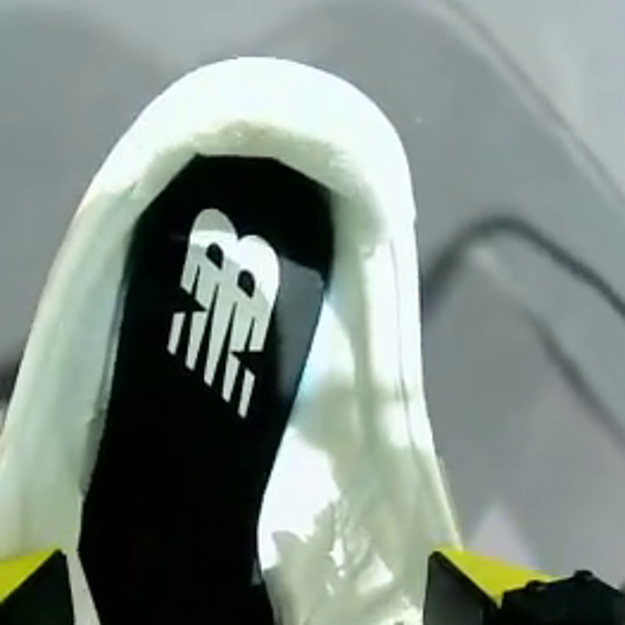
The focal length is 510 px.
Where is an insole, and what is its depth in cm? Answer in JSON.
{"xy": [229, 262], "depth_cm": 14.6}
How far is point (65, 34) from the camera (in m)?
0.16
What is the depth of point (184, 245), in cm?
14.3
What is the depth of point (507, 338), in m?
0.21
